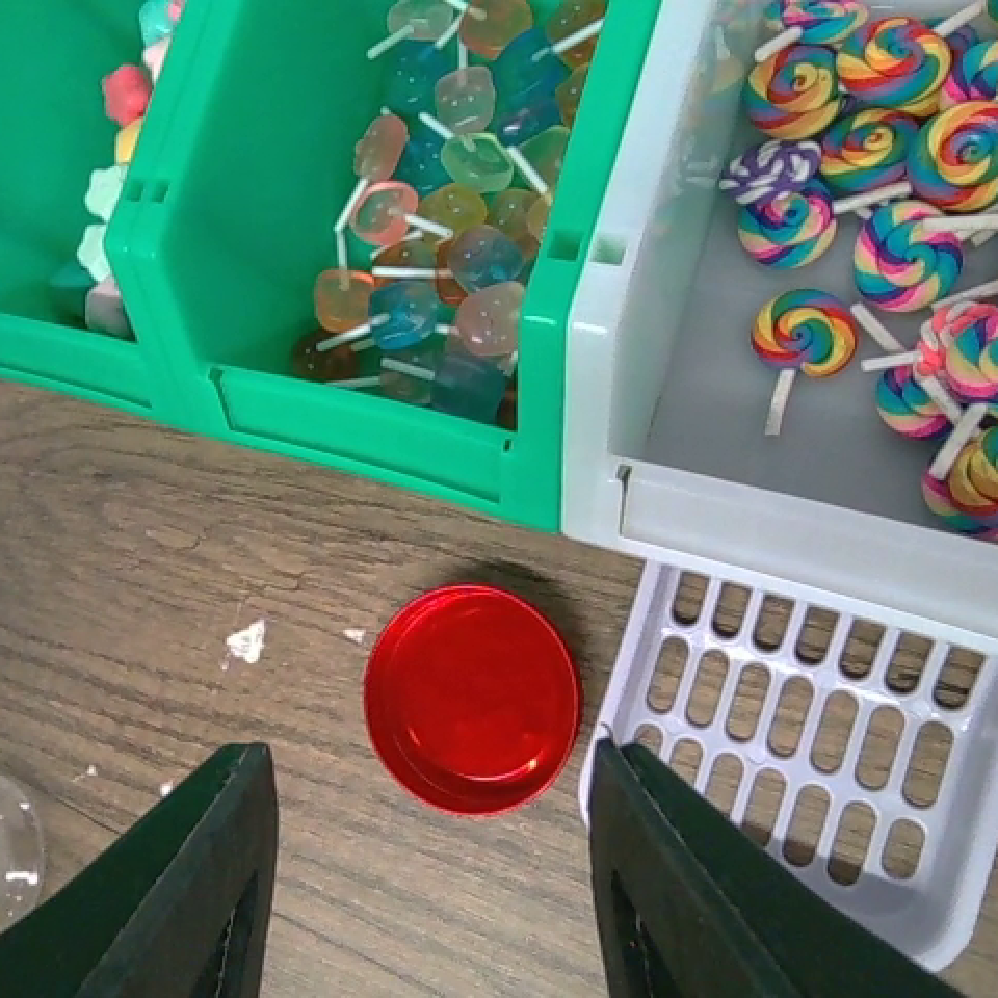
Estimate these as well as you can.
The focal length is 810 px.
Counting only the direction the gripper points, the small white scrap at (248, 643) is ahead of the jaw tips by 6.2 in.
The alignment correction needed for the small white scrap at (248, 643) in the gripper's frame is 2.4 in to the left and 3.6 in down.
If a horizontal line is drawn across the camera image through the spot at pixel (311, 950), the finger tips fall above it.
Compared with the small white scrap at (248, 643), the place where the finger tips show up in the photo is lower.
